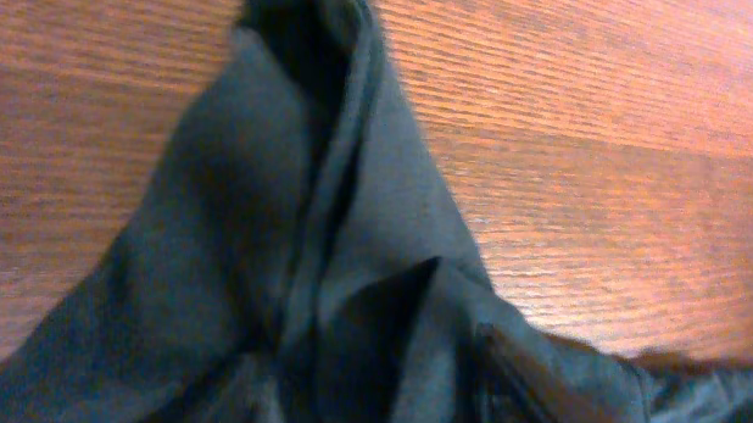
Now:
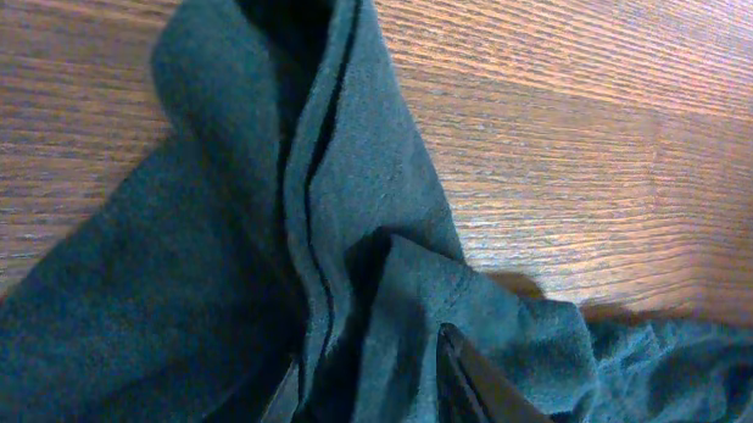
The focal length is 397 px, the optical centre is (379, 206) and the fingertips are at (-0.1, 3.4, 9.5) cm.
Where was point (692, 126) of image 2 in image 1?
[745, 170]
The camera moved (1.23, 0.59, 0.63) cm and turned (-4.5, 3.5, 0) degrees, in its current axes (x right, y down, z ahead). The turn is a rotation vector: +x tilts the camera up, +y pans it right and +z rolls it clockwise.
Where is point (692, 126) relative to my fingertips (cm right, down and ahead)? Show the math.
In image 1: (745, 170)
Lens distortion: small
With the camera's turn undone = (745, 170) rotated by (4.5, -3.5, 0) degrees = (706, 141)
Shift in y = 141 - 126 = 15 px
Pixels from centre = 141 - 206 = -65 px
Depth = (focal length * move down - pixels from centre * move ahead) / shift = (397 * 0.59 - (-65) * 0.63) / 15 = (234.23 - (-40.95)) / 15 = 275.18 / 15 = 18.3 cm
Right of the camera ~ 14.6 cm
Down from the camera ~ -3.7 cm
Offset = (right, down, depth) - fingertips = (14.6, -3.7, 18.3) - (-0.1, 3.4, 9.5) = (14.7, -7.1, 8.8) cm
Between the fingers? no
